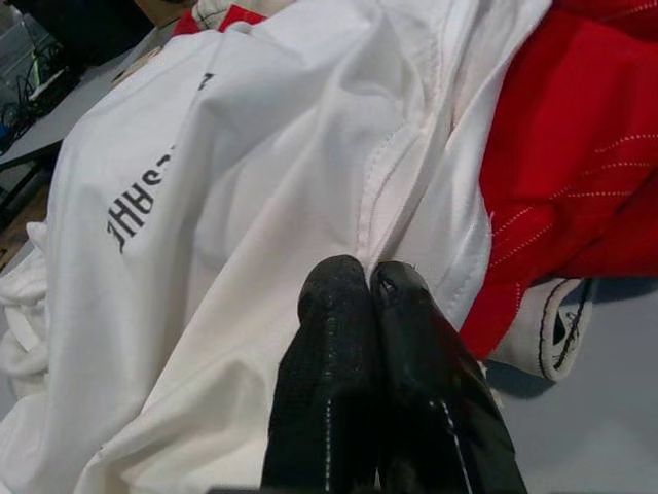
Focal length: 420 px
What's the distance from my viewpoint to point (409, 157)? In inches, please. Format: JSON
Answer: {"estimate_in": 4.7}
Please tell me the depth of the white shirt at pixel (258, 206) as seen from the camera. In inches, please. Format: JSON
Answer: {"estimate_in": 5.2}
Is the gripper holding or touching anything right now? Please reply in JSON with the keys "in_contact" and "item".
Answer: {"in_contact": true, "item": "white fabric"}
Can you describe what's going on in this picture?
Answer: A black two-fingered gripper is reaching down onto a loosely crumpled white garment with dark lettering on it. Red fabric with pale stitching lies beside it on a grey surface. In the background at the upper left there are some dark objects and cables.
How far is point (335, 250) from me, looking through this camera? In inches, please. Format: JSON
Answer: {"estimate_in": 4.7}
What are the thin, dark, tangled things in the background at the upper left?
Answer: Cables
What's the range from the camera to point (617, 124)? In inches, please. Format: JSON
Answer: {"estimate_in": 4.7}
